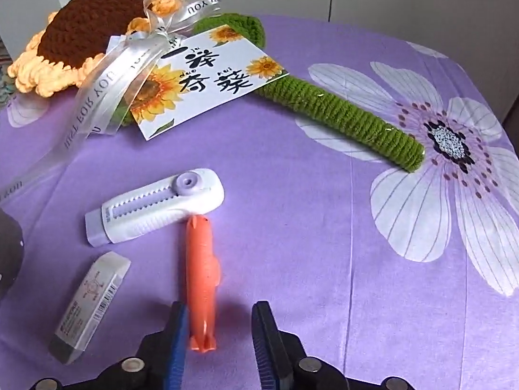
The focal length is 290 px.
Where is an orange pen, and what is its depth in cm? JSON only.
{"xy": [201, 285], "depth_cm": 13.2}
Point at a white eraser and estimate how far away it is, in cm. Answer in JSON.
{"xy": [92, 304], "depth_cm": 13.2}
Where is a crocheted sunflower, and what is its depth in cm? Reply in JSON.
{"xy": [90, 29], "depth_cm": 20.2}
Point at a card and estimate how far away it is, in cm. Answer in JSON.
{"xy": [208, 76], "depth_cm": 18.6}
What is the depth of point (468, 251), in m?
0.136
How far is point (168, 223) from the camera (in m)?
0.156
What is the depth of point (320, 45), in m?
0.255
